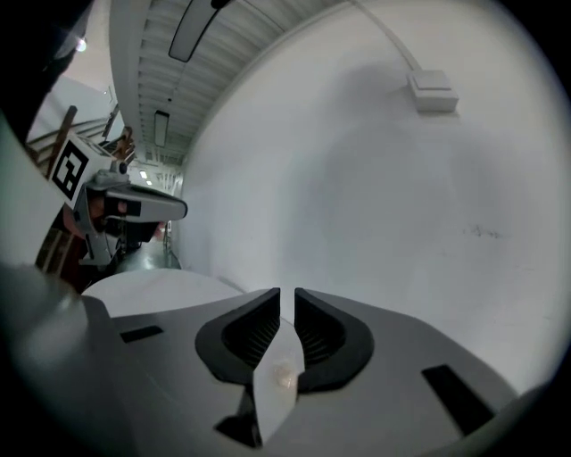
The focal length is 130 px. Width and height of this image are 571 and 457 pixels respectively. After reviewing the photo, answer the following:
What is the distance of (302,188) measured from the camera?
1.099ft

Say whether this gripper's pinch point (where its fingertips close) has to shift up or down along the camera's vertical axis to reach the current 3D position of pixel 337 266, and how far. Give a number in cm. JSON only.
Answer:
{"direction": "down", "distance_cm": 3.3}

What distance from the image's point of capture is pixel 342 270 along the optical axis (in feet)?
0.85

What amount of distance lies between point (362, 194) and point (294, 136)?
266mm

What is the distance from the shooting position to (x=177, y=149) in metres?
2.36

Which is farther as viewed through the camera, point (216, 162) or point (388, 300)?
point (216, 162)

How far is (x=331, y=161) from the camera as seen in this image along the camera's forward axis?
282 millimetres

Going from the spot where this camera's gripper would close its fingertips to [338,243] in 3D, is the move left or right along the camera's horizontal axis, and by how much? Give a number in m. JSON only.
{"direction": "right", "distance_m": 0.114}

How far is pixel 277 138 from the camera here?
1.333 feet

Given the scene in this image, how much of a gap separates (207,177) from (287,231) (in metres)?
0.94

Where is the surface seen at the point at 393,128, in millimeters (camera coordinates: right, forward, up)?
(210, 189, 189)

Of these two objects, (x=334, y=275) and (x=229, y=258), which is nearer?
(x=334, y=275)

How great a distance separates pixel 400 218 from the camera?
0.19 m

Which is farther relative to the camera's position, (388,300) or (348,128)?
(348,128)

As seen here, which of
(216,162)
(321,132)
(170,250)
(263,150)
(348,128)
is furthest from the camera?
(170,250)

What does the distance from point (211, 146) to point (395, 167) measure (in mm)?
1297

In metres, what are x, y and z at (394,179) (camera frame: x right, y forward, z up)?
(0.193, 0.198, 0.082)

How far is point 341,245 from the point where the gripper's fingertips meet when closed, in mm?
197

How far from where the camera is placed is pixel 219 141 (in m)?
0.84

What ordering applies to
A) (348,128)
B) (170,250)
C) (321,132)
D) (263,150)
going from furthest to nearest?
1. (170,250)
2. (263,150)
3. (321,132)
4. (348,128)

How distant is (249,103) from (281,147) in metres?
0.50

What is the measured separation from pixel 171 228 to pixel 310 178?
386.3 cm

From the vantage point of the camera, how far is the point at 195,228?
1.11 metres

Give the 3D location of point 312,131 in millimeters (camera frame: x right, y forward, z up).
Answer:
(69, 316, 251)

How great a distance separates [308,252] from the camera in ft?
1.04

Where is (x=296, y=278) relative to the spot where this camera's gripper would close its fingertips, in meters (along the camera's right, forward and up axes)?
(0.033, 0.230, -0.086)

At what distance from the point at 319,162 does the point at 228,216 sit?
1.602 feet
